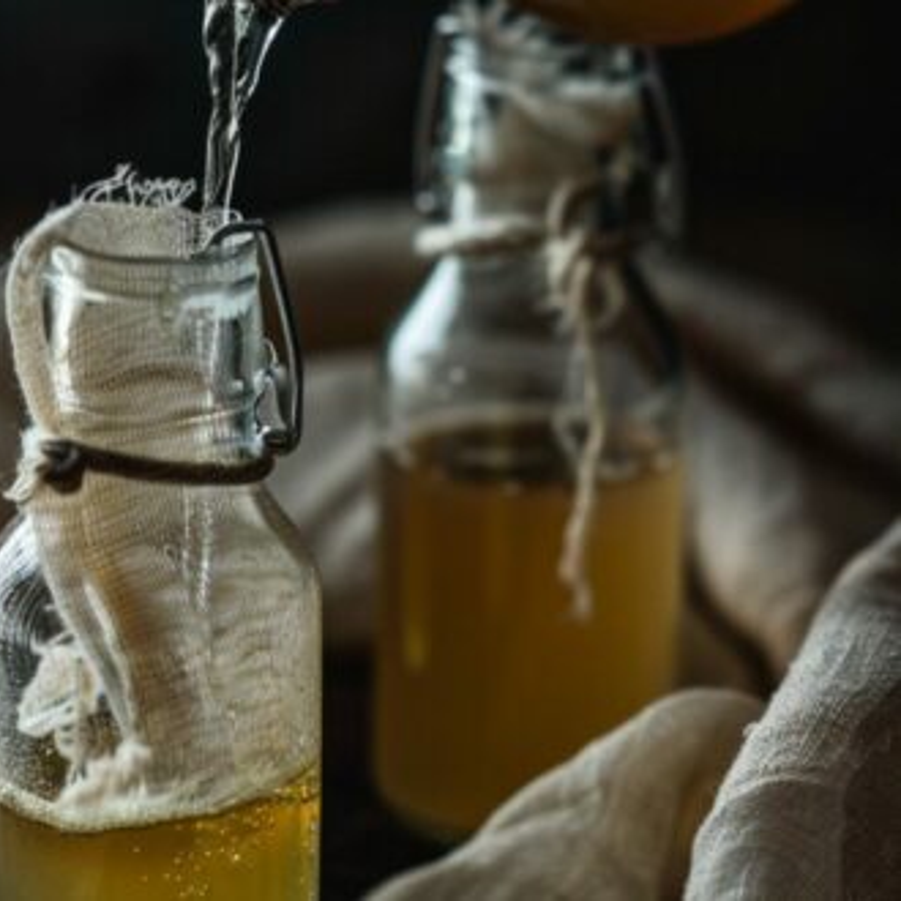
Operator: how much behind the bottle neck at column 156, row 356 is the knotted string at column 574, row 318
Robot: Around 0.176 meters
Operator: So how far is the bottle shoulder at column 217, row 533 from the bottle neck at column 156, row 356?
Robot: Around 0.042 meters
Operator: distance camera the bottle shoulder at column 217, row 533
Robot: Around 0.740 meters
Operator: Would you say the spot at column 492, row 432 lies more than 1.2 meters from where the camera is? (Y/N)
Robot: N
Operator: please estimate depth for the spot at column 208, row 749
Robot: Around 0.725 meters
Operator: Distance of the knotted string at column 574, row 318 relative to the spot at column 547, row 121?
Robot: Around 0.046 meters
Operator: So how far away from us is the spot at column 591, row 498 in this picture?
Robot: Around 0.890 meters
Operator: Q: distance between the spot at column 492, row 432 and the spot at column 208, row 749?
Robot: Around 0.219 meters
